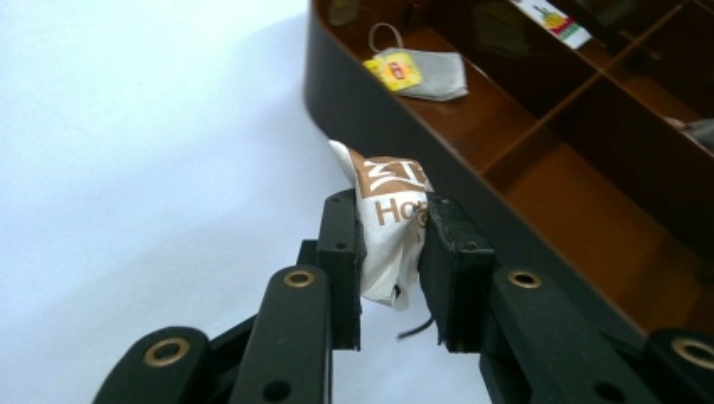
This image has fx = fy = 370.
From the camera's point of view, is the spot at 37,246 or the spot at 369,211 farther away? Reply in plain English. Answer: I think the spot at 37,246.
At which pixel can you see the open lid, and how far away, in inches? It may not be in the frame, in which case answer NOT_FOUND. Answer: NOT_FOUND
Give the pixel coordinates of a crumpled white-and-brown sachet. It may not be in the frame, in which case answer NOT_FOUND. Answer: 388,226
